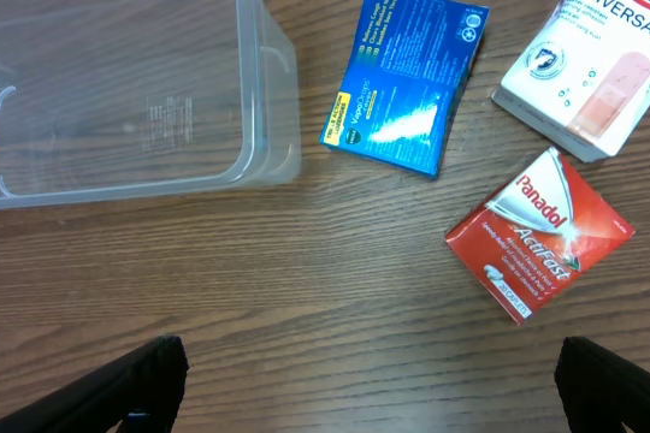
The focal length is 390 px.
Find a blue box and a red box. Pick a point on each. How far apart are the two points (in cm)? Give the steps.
Blue box: pixel (419, 35), depth ≈ 24.9 cm
Red box: pixel (544, 227), depth ≈ 23.5 cm
Gap in the image plane ≈ 14.3 cm
Depth gap = 24.9 − 23.5 = 1.4 cm
Distance = √(gap in the image plane² + depth gap²) = √(14.3² + 1.4²) = 14.4 cm
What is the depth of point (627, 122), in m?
0.219
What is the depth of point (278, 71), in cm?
25.3
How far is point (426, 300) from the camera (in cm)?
27.8
